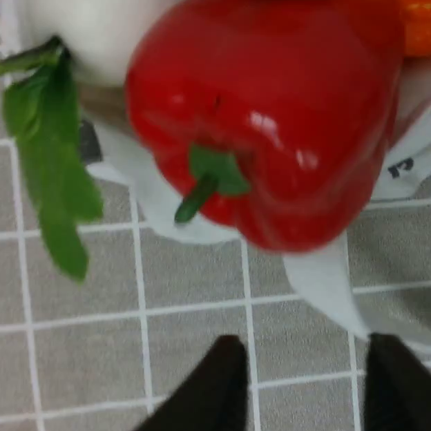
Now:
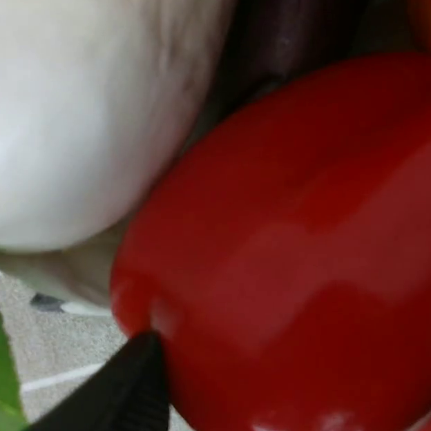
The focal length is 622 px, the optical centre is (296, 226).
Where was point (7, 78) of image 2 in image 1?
out of view
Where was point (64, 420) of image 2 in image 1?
on the gripper
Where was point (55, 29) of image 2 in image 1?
out of view
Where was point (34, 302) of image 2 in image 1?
hidden
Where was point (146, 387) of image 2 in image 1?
on the gripper
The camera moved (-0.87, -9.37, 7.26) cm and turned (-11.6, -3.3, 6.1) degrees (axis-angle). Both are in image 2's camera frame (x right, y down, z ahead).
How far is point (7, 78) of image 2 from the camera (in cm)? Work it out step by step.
Same point in image 1: out of view, so can't triangulate
Estimated depth ≈ 10.0 cm
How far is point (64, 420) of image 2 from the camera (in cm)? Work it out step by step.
Same point in image 1: it moves with the camera, so can't triangulate
Estimated depth ≈ 8.5 cm
